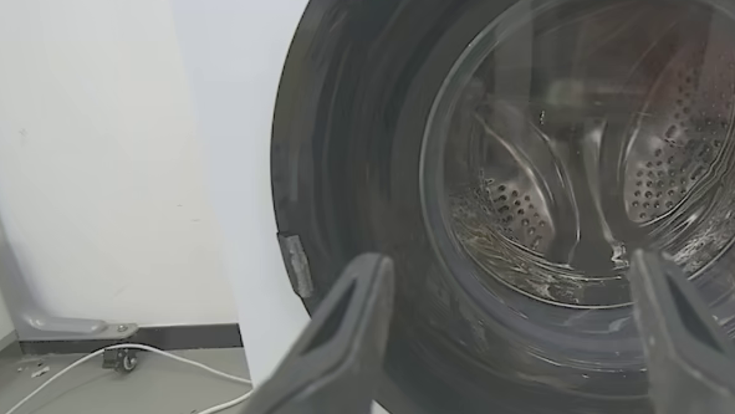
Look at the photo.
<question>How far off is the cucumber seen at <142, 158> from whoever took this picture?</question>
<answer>This photo doesn't show any cucumber.</answer>
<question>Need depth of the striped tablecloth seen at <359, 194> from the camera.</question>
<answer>I can't find the striped tablecloth in this picture.</answer>
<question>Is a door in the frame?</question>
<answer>Yes</answer>
